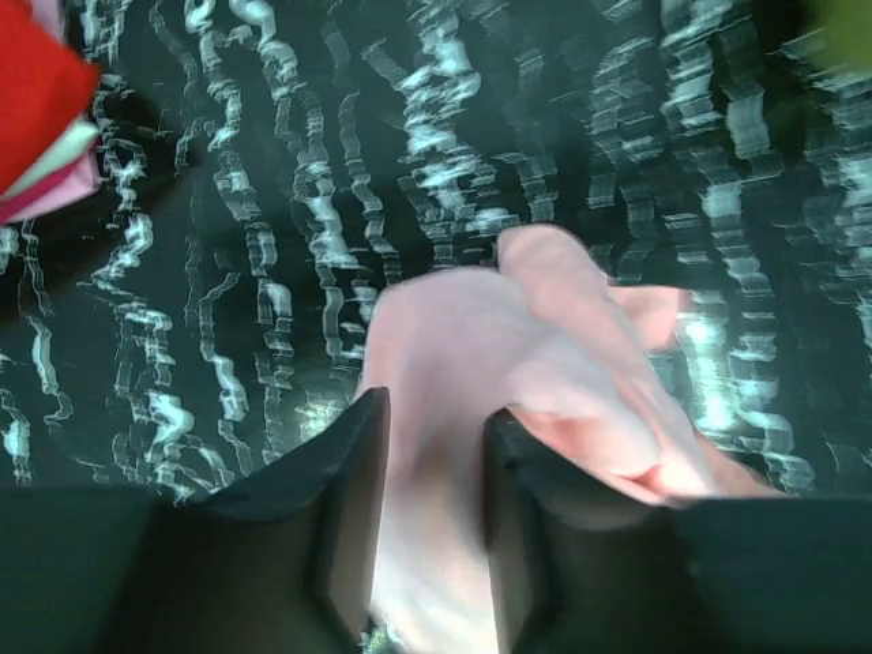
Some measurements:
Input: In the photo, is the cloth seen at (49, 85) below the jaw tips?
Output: no
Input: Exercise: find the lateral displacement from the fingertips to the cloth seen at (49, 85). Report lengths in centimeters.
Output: left by 25.1
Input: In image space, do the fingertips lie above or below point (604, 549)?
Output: above
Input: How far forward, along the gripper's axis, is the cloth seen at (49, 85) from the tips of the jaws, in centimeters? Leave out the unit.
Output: 25.8
